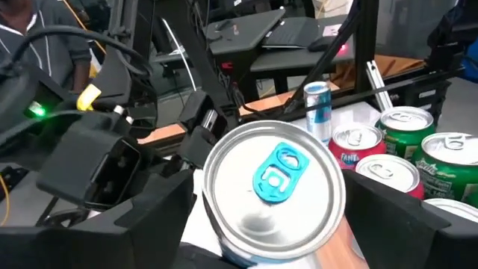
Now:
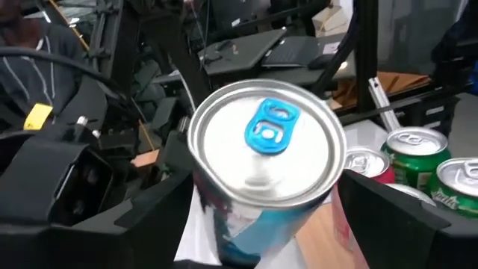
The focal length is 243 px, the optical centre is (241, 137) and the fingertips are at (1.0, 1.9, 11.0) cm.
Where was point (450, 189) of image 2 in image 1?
[431, 158]
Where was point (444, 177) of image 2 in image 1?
[427, 149]
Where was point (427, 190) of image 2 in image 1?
[412, 160]
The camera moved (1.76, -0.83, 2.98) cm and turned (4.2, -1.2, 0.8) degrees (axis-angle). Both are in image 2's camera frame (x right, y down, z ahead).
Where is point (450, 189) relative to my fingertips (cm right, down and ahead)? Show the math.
Match in image 1: (431, 158)
Lens distortion: small
Without the rotation = (431, 158) rotated by (-4.2, 1.2, -0.8) degrees = (441, 174)
Shift in y = 174 - 189 = -15 px
Pixels from centre = 174 - 137 = 37 px
Depth = (focal length * move down - pixels from centre * move ahead) / shift = (243 * (-0.83) - 37 * 2.98) / (-15) = (-201.69 - 110.26) / (-15) = -311.95 / (-15) = 20.8 cm
Right of the camera ~ 18.2 cm
Down from the camera ~ 4.6 cm
Offset = (right, down, depth) - fingertips = (18.2, 4.6, 20.8) - (1.0, 1.9, 11.0) = (17.2, 2.7, 9.8) cm
Would closing now pinch that exact spot? no
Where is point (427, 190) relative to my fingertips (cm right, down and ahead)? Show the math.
Match in image 1: (412, 160)
Lens distortion: small
Without the rotation = (412, 160) rotated by (-4.2, 1.2, -0.8) degrees = (422, 176)
Shift in y = 176 - 190 = -14 px
Pixels from centre = 176 - 137 = 39 px
Depth = (focal length * move down - pixels from centre * move ahead) / shift = (243 * (-0.83) - 39 * 2.98) / (-14) = (-201.69 - 116.22) / (-14) = -317.91 / (-14) = 22.7 cm
Right of the camera ~ 17.7 cm
Down from the camera ~ 5.1 cm
Offset = (right, down, depth) - fingertips = (17.7, 5.1, 22.7) - (1.0, 1.9, 11.0) = (16.7, 3.2, 11.7) cm
Would closing now pinch that exact spot? no
